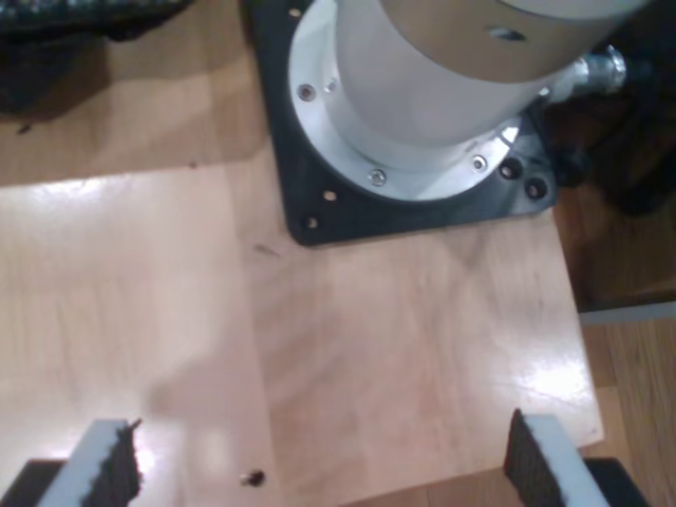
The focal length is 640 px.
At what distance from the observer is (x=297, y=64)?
0.319m

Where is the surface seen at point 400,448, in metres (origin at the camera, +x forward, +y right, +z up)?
(0.318, 0.030, -0.093)

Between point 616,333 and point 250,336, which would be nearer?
point 250,336

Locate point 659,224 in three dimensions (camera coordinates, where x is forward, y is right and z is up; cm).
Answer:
(118.4, 58.3, 6.2)

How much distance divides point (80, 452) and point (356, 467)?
0.216m

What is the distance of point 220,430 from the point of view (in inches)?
11.90

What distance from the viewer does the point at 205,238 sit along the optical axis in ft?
1.026

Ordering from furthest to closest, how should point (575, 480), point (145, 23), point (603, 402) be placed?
point (603, 402)
point (145, 23)
point (575, 480)

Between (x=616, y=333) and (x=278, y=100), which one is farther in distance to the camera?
(x=616, y=333)

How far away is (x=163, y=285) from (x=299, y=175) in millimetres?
85

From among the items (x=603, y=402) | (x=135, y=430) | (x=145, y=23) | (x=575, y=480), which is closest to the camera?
(x=575, y=480)

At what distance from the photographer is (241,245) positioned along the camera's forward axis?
1.035 ft

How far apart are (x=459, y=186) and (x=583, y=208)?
0.928 metres

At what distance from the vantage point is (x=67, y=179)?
0.304m

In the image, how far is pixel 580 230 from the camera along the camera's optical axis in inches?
45.26

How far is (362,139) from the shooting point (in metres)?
0.286

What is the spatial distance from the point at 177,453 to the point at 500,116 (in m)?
0.203

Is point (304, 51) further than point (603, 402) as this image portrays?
No

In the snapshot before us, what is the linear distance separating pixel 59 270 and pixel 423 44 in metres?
0.196

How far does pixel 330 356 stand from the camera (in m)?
0.317

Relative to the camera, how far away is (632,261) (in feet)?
3.813

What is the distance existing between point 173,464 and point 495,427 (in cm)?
15.9

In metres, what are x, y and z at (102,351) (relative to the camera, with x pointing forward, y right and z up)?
(0.297, -0.108, -0.042)
